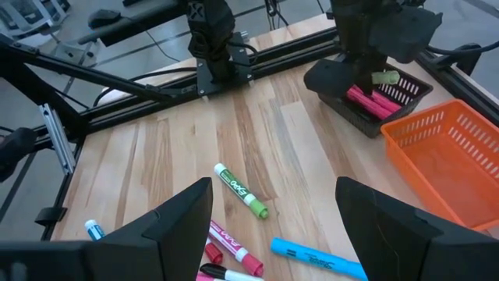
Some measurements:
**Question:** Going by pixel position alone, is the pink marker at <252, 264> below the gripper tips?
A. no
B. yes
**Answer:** B.

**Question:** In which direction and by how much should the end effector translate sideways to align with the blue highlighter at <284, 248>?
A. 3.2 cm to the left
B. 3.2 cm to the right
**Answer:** B.

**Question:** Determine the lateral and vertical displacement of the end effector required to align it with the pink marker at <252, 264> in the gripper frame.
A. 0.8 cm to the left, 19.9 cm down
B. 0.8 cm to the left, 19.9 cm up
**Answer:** A.

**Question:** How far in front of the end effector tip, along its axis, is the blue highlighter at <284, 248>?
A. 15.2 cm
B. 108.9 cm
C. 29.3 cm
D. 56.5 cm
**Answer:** A.

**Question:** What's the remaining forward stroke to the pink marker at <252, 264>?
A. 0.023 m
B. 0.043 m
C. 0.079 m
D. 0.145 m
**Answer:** D.

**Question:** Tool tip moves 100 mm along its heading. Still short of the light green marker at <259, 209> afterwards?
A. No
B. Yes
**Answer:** B.

